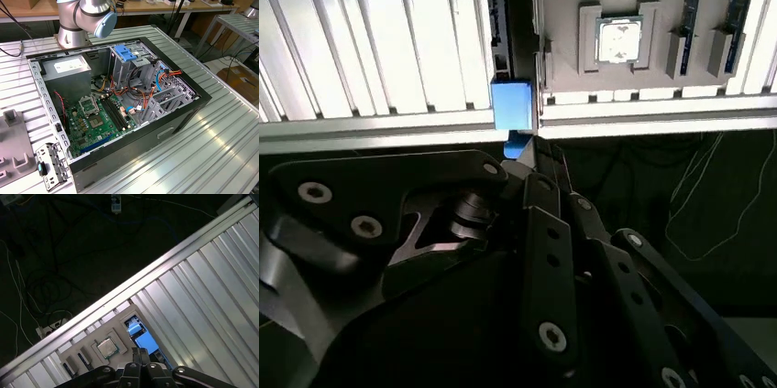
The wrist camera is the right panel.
Q: Which is farther out, pixel (277, 119) or the disk seen at (510, 105)?
A: pixel (277, 119)
Q: Depth of pixel (549, 239) from the viewer, in cm?
A: 9.3 cm
Q: Please tell me the depth of pixel (446, 359) as seen from the camera. Report lengths in cm.
A: 6.1 cm
Q: What depth would a depth sensor at the camera report for pixel (477, 277), in cm?
A: 8.1 cm
